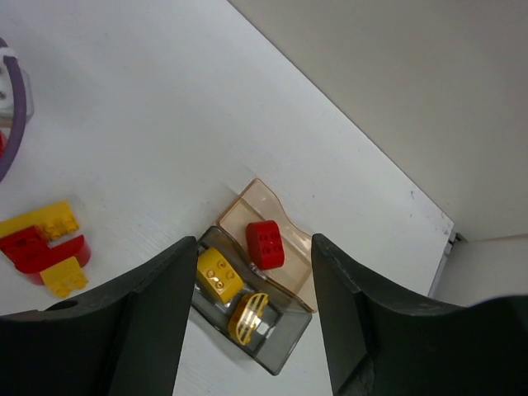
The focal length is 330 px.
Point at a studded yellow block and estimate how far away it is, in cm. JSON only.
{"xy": [63, 278], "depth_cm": 30.9}
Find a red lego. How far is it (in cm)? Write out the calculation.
Location: (262, 234)
Edge pixels: (261, 222), (269, 269)
Span in the image = √((269 - 261)² + (269 - 222)²) = 48 px
Real span ≈ 5.9 cm
Depth = focal length × real span / span in the image = 330 × 5.9 / 48 = 40.6 cm
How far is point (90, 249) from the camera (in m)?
0.361
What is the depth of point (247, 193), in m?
0.447
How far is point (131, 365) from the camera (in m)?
0.079
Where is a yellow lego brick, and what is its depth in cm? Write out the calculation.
Location: (217, 275)
Edge pixels: (205, 286), (230, 265)
Span in the image = √((230 - 205)² + (286 - 265)²) = 33 px
Real span ≈ 3.7 cm
Depth = focal length × real span / span in the image = 330 × 3.7 / 33 = 37.0 cm
